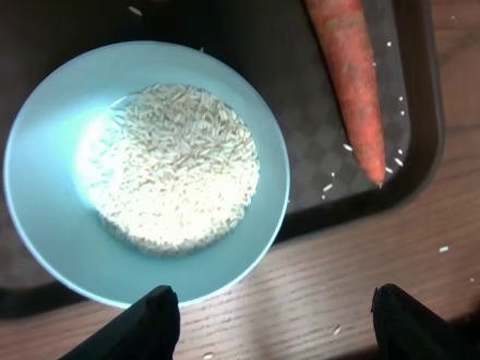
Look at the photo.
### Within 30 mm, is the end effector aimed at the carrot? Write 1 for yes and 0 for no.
0

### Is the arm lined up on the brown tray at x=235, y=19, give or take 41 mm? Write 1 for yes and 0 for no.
0

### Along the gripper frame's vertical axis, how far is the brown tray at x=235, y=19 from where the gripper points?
65 mm up.

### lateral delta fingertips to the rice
52 mm to the left.

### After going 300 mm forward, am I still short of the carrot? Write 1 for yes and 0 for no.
0

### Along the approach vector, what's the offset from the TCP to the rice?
94 mm.

